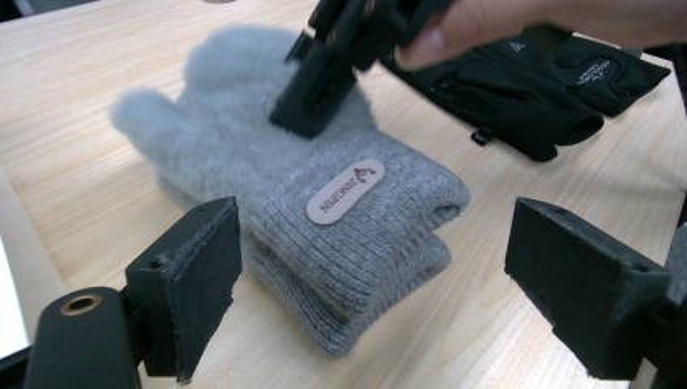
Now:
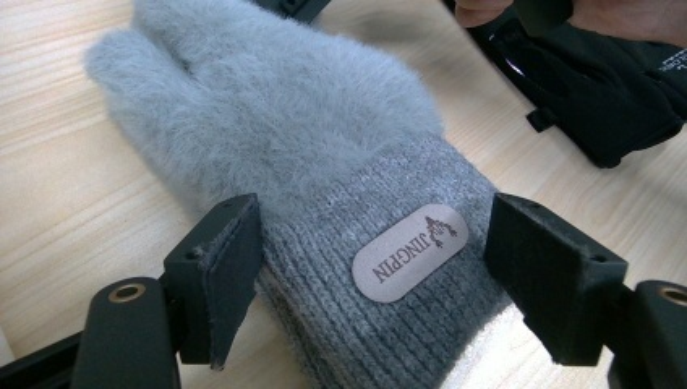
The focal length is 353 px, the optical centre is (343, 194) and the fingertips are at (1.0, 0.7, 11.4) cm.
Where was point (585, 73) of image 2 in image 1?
[512, 97]
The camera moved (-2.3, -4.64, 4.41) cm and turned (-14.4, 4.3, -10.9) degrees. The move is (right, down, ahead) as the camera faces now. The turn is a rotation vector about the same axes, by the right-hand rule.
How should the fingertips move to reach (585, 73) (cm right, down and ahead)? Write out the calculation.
Match in image 1: (512, 97)
Lens distortion: small
With the camera's turn undone = (512, 97) rotated by (14.4, -4.3, 10.9) degrees = (519, 34)
Shift in x = 519 − 585 = -66 px
Pixels from centre = 519 − 343 = 176 px
Depth = (focal length × move right − pixels from centre × move ahead) / shift = (353 × (-2.3) − 176 × 4.41) / (-66) = (-811.9 − 776.16) / (-66) = -1588.06 / (-66) = 24.1 cm
Right of the camera ≈ 16.7 cm
Down from the camera ≈ -8.4 cm
Offset = (right, down, depth) − fingertips = (16.7, -8.4, 24.1) − (1.0, 0.7, 11.4) = (15.7, -9.1, 12.7) cm
If I closed now, would that point be between the fingertips? no
